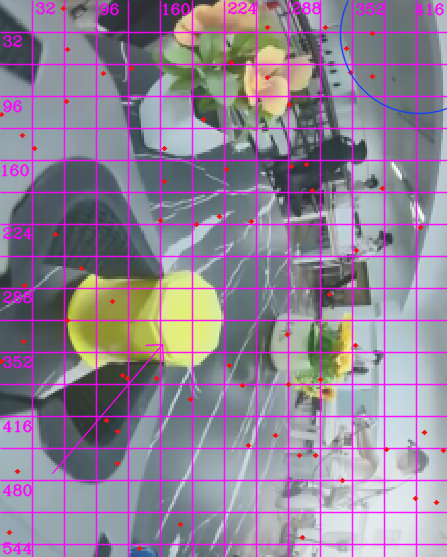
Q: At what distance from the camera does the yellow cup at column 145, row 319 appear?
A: Roughly 11 cm from the viewpoint.
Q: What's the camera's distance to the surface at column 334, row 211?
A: 254 cm, roughly.
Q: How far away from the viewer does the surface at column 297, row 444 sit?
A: That's 274 cm.
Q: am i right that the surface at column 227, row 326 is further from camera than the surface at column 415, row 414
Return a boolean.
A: false
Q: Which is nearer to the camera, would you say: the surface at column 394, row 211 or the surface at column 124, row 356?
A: The surface at column 124, row 356.
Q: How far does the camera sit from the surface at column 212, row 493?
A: The surface at column 212, row 493 sits about 19 cm away.
